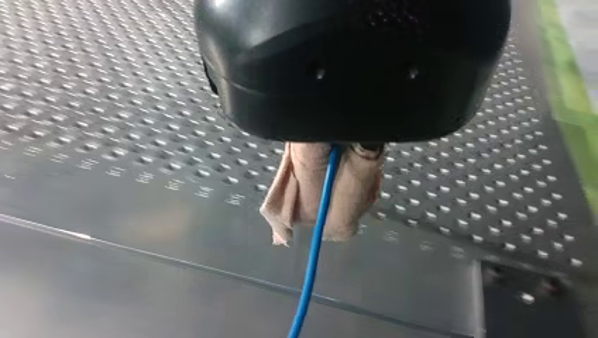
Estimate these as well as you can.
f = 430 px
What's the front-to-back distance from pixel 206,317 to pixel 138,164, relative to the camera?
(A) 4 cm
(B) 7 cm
B

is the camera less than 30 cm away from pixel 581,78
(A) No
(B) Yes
A

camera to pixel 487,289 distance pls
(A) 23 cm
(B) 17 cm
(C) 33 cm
A

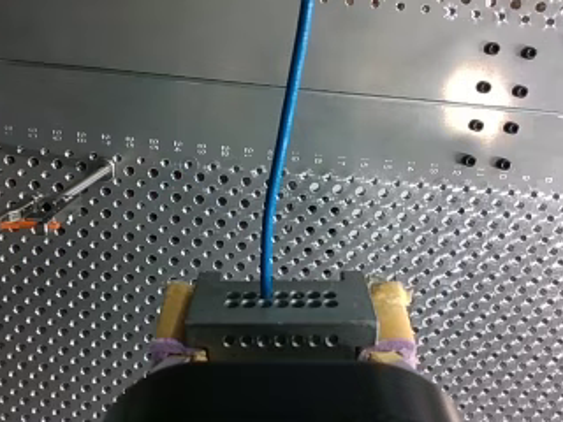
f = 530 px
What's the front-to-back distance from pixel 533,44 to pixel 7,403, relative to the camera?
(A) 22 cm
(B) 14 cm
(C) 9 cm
C

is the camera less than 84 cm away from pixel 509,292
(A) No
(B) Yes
B

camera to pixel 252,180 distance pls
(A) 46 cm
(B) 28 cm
A

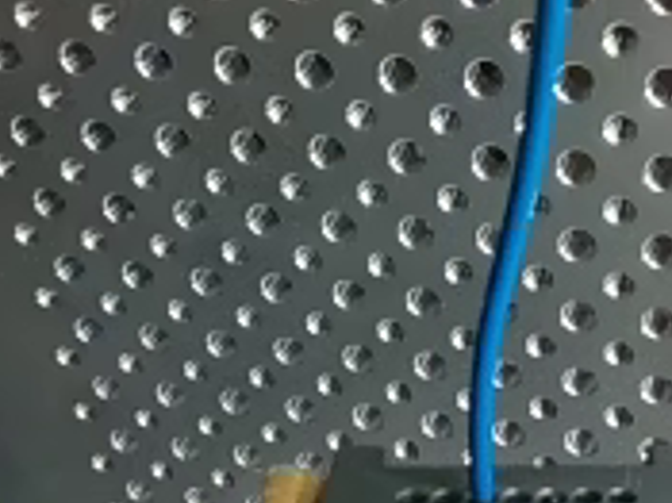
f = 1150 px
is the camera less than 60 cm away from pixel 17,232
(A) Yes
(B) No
A

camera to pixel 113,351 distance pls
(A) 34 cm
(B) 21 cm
A

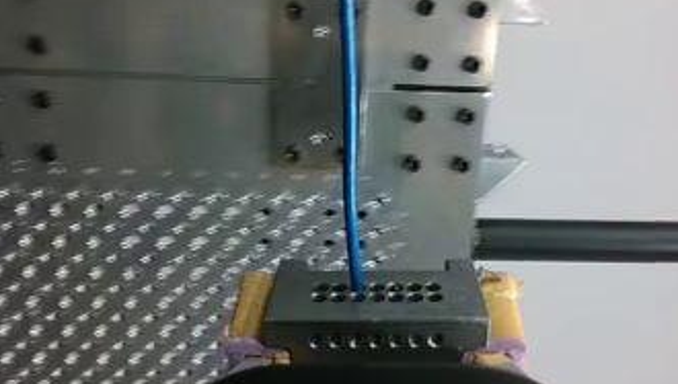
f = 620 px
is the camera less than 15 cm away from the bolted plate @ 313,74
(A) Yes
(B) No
B

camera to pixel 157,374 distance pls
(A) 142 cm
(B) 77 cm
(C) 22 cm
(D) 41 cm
D

